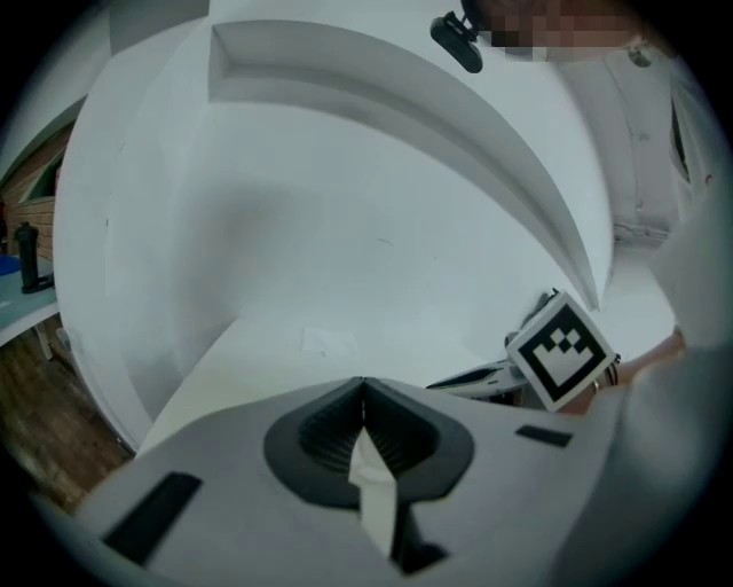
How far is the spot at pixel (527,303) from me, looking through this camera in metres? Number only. 0.712
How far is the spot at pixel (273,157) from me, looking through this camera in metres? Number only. 0.307
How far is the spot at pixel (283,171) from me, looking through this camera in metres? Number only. 0.324
